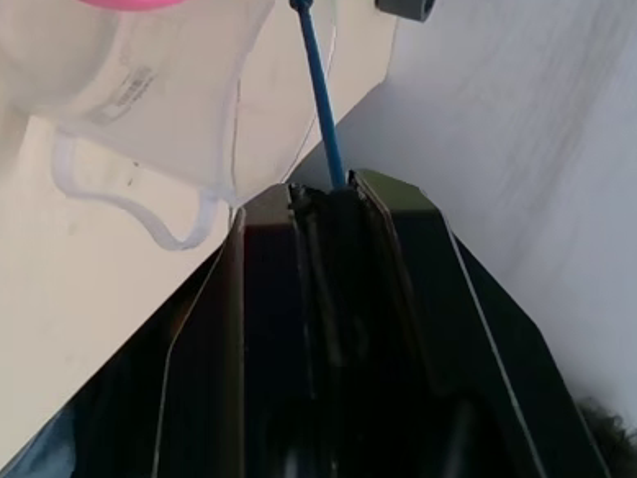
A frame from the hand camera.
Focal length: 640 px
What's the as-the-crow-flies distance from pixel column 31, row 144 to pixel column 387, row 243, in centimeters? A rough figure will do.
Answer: about 25 cm
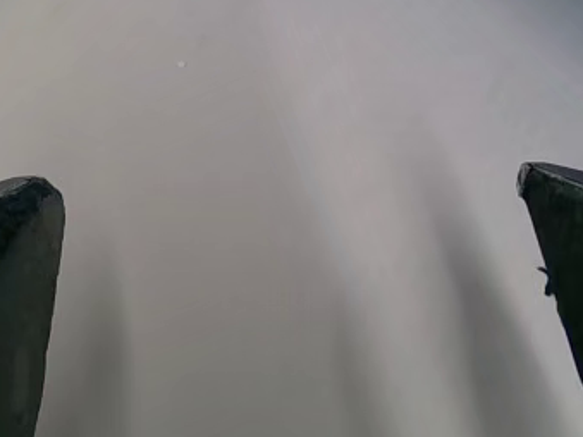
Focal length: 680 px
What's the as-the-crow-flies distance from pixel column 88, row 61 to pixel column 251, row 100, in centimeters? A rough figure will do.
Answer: about 5 cm
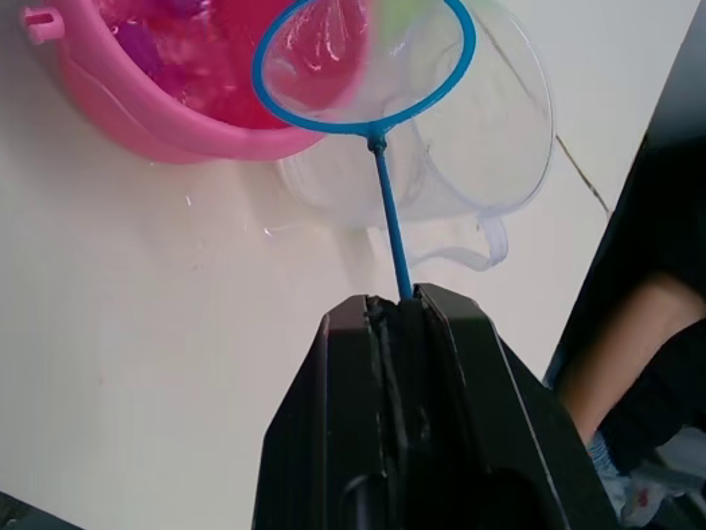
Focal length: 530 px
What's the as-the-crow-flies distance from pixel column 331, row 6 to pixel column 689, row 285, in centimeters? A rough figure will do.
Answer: about 80 cm
